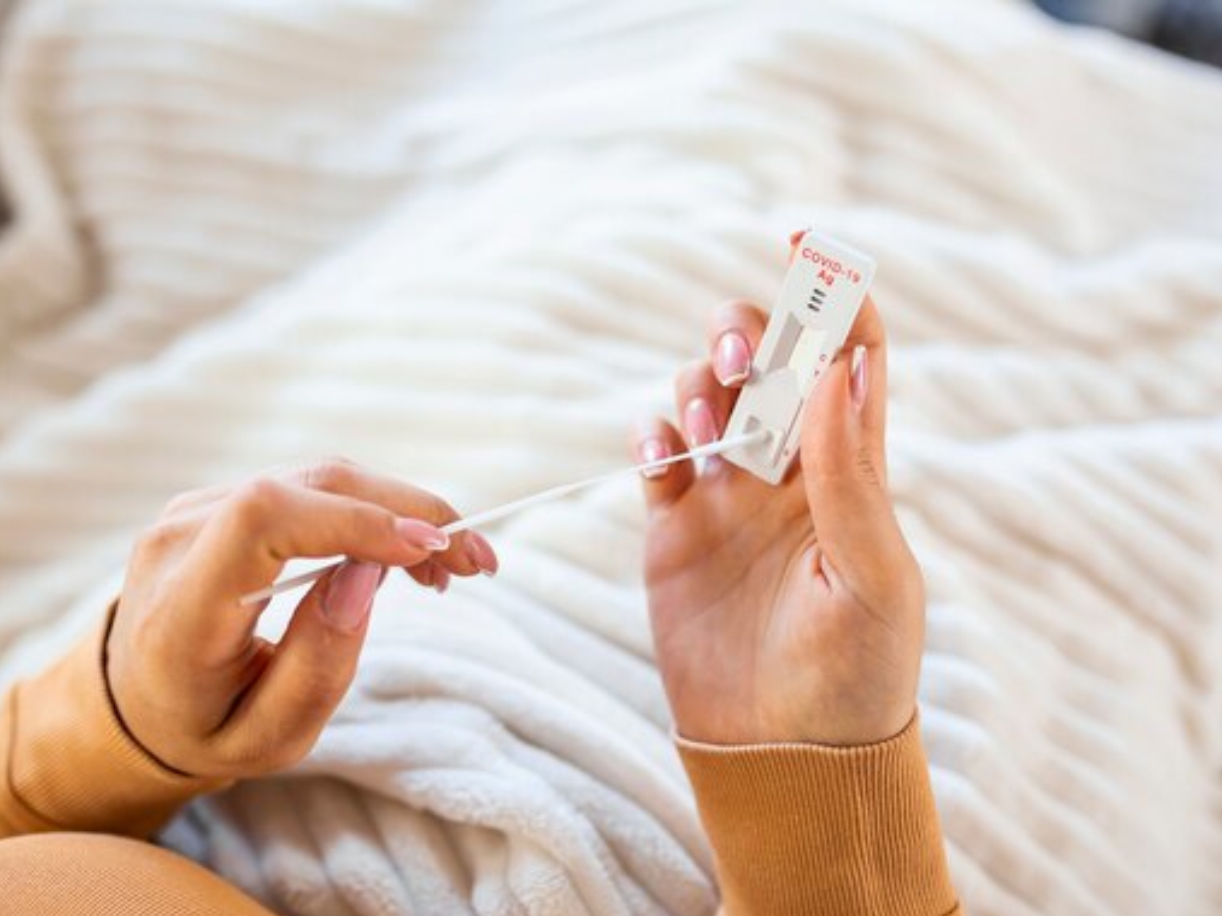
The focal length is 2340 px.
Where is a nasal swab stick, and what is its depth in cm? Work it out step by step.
Pixel: (524, 502)
Edge pixels: (239, 599), (765, 430)
Size in pixels = sqrt((765 - 239)^2 + (599 - 430)^2) = 552 px
Physical size: about 14.8 cm
Depth = focal length * physical size / size in pixels = 2340 * 14.8 / 552 = 62.7 cm
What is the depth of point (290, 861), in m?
0.69
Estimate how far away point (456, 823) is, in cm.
68.5
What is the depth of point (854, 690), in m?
0.64
